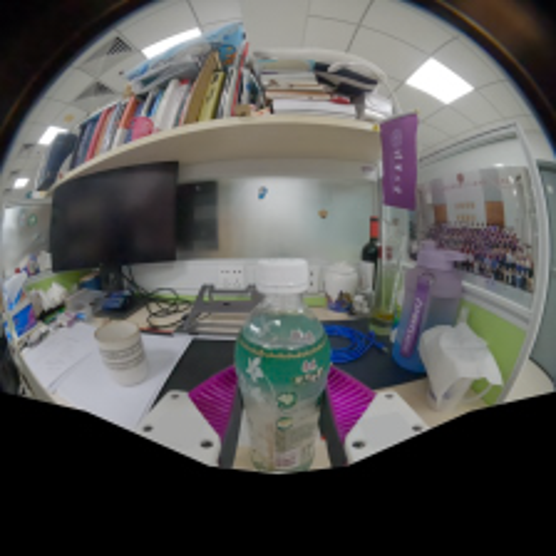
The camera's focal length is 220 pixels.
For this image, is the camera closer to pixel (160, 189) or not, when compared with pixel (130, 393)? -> No
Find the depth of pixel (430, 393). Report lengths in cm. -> 21.7
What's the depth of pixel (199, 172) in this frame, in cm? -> 62.8
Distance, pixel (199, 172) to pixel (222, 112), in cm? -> 24.8
